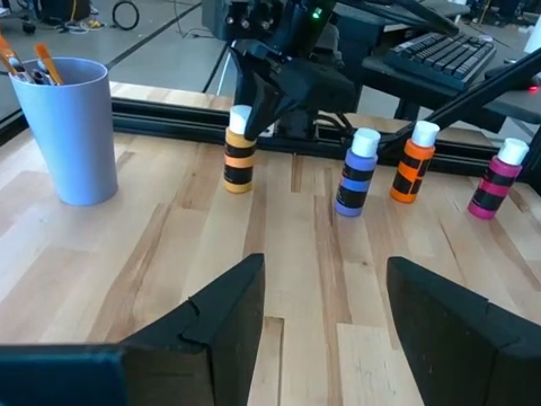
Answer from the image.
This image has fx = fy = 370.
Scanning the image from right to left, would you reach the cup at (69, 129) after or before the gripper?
after
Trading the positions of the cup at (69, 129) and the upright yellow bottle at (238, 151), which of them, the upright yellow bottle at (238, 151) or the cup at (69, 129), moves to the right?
the cup
